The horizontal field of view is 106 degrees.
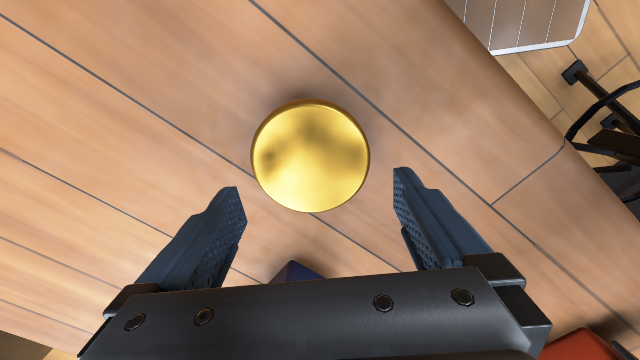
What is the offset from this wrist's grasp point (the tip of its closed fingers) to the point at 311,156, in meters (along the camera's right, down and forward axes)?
(-0.004, -0.028, 0.028)

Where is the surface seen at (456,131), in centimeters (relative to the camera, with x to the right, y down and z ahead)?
(12.0, -4.3, 21.4)

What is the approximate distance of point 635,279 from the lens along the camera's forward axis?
0.291m

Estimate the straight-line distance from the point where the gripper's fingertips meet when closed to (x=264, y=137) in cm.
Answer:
6.0

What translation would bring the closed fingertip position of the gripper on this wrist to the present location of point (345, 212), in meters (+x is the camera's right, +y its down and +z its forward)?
(0.029, 0.023, 0.100)

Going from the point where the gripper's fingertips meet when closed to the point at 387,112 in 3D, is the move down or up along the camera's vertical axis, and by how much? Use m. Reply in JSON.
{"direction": "up", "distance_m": 0.068}

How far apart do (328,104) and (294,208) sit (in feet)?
0.286

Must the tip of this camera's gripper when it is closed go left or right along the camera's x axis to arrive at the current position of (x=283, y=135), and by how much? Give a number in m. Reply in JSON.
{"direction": "left", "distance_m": 0.024}

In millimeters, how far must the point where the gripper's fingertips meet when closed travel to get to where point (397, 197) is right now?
49

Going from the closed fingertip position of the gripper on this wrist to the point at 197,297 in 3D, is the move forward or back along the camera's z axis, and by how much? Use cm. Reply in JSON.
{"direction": "back", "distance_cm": 8.8}

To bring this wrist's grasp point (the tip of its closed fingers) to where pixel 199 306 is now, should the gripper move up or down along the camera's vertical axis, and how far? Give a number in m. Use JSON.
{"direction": "down", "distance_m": 0.022}

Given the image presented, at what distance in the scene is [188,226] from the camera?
0.114 metres

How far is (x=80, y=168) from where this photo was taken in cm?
23.4

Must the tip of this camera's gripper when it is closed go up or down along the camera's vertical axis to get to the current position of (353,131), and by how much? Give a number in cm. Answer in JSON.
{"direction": "up", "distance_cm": 4.5}

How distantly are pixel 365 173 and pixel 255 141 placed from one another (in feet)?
0.280

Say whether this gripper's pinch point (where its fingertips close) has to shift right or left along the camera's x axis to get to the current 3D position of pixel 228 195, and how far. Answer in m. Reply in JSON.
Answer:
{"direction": "left", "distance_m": 0.050}

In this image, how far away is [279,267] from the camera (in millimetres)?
289

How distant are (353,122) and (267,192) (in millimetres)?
86

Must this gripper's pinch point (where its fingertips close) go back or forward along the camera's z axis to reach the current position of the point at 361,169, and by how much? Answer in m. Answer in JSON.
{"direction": "forward", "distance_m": 0.033}

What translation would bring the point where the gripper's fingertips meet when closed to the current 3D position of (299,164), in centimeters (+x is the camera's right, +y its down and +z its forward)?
(-1.3, -2.2, 3.1)
